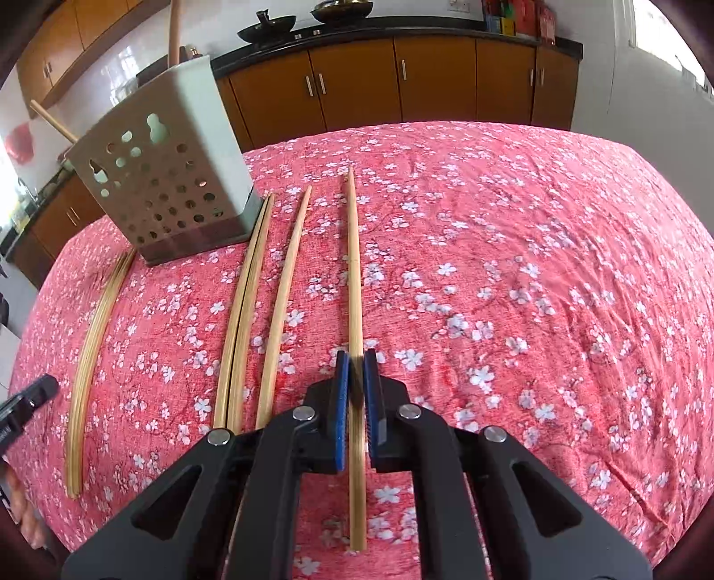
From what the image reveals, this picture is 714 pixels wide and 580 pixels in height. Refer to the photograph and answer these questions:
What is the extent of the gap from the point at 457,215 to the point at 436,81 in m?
1.30

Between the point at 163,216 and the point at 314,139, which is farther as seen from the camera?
the point at 314,139

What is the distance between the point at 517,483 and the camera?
0.04 meters

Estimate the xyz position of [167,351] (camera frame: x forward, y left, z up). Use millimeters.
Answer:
(151, 127, -42)

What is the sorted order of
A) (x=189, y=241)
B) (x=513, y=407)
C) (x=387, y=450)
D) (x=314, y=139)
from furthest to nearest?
(x=314, y=139) → (x=189, y=241) → (x=513, y=407) → (x=387, y=450)

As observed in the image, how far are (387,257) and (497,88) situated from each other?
4.987ft

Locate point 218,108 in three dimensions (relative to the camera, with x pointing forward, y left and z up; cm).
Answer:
(14.7, 9.9, 13.0)

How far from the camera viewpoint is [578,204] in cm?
18.2

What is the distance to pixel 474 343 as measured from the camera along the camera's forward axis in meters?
0.13

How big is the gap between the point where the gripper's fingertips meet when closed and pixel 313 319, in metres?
0.04

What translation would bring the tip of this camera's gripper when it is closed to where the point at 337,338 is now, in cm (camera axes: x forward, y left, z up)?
(1.3, 1.1, 1.1)

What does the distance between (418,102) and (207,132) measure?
133.8 centimetres

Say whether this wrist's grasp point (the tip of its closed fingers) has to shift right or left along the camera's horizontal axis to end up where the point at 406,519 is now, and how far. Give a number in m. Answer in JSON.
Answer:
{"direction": "right", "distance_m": 0.020}

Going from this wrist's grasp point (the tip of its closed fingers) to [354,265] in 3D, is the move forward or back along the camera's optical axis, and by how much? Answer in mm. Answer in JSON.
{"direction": "forward", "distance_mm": 37}

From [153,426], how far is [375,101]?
1.40m

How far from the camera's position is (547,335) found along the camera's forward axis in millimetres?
122

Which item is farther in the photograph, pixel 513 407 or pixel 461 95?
pixel 461 95

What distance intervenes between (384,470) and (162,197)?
0.708 ft

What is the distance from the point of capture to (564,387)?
10.3 centimetres

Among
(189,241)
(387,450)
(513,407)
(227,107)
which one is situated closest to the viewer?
(387,450)

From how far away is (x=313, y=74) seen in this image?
0.95 meters

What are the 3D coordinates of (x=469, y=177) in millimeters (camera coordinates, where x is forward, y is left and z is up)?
(216, -100, 100)

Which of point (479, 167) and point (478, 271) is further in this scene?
point (479, 167)

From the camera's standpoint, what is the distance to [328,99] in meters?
1.06

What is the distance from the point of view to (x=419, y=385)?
0.395 ft

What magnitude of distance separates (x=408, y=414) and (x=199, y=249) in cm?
21.0

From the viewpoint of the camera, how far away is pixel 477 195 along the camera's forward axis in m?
0.20
